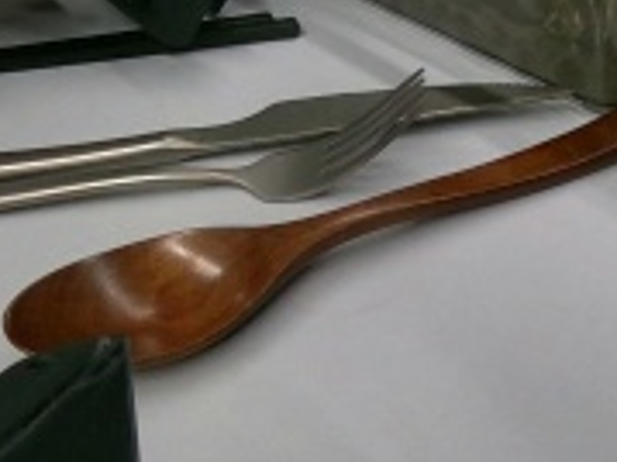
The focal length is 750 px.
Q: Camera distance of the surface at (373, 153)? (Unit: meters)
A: 0.218
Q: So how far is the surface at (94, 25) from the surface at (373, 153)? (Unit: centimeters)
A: 16.4
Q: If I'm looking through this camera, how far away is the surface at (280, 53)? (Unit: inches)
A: 11.2
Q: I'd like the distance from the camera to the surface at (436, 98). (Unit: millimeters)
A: 236
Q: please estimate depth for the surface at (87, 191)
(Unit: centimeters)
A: 24.4
